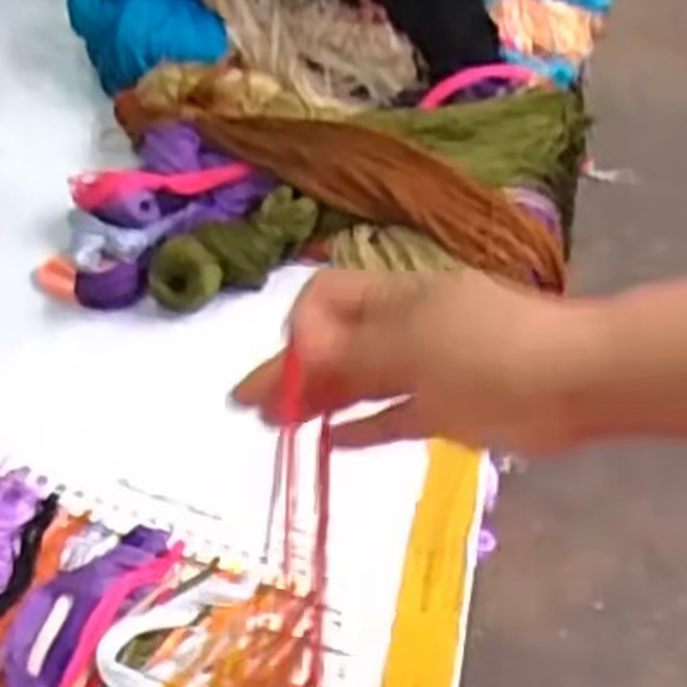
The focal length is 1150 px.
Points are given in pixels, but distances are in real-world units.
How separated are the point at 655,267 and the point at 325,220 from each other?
43.48 inches

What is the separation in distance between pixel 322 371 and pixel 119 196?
1.560 ft

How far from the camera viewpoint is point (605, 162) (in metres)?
1.93

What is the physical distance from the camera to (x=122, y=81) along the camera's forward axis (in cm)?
100.4

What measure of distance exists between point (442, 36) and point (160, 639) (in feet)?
2.06

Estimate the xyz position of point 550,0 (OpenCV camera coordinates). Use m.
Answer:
(0.181, -0.300, 1.044)

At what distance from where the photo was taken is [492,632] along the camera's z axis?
1373 millimetres

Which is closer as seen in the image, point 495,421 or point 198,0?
point 495,421

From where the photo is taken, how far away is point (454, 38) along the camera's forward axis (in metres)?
1.07

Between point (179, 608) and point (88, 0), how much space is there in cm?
57.0

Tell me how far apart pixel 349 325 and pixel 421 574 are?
0.29 m

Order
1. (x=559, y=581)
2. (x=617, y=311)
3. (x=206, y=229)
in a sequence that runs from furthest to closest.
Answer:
(x=559, y=581) > (x=206, y=229) > (x=617, y=311)

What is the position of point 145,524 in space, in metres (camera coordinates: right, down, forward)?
(-0.133, 0.121, 0.760)

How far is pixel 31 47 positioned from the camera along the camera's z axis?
3.505 ft

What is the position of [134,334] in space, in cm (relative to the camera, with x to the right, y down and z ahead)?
(-16.3, -0.7, 89.4)

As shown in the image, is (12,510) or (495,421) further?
(12,510)

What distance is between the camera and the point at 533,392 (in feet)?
1.49

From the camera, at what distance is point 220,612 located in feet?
2.31

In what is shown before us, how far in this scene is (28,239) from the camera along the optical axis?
920 millimetres

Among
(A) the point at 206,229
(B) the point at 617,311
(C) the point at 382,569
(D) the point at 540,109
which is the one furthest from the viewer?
(D) the point at 540,109

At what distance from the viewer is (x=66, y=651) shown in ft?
2.22

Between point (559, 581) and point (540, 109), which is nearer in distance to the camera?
point (540, 109)

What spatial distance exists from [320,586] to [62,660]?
0.17 metres
